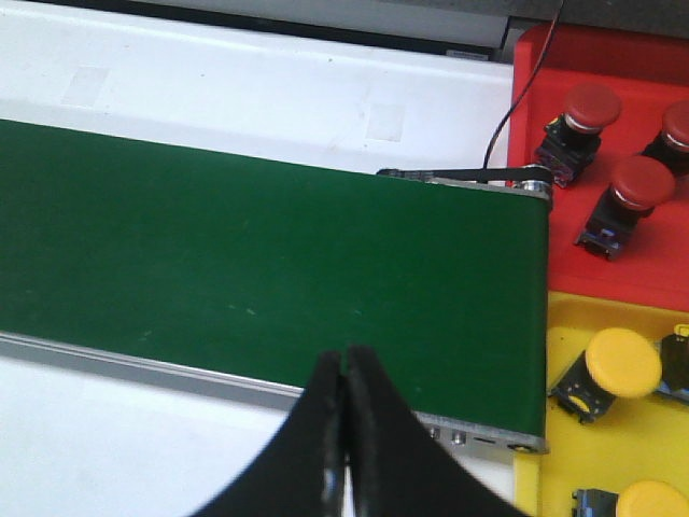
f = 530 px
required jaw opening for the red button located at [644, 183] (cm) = 3
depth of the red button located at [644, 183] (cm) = 33
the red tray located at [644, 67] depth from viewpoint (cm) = 46
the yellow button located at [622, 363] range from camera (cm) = 28
